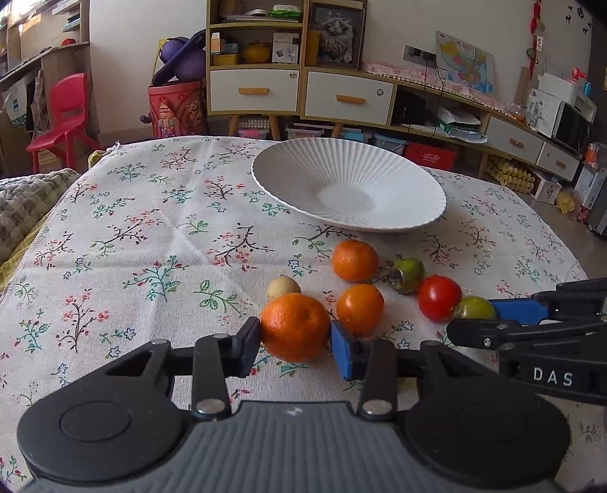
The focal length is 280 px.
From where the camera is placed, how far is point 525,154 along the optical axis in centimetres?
112.3

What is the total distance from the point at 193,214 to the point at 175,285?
0.311 feet

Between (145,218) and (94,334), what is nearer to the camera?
(94,334)

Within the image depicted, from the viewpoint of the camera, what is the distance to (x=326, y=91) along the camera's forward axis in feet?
3.300

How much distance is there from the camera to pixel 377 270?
0.788 ft

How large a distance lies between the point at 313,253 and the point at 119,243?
18.6 centimetres

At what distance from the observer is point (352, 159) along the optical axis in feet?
1.168

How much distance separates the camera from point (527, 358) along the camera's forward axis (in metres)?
0.079

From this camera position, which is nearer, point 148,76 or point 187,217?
point 187,217

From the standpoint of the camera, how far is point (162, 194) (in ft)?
0.983

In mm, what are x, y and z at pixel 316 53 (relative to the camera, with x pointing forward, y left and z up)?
(1009, -95, 917)

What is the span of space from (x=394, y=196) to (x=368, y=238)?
84 millimetres

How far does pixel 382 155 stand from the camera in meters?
0.354

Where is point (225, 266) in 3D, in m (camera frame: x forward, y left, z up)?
(0.226, 0.057, -0.005)

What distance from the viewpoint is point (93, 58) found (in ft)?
3.136

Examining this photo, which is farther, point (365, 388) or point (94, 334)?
point (94, 334)

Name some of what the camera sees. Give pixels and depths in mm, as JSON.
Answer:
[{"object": "mandarin", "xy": [295, 327], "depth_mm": 144}, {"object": "white plate", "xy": [304, 163], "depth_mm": 337}, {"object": "desk", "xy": [114, 228], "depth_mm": 249}]
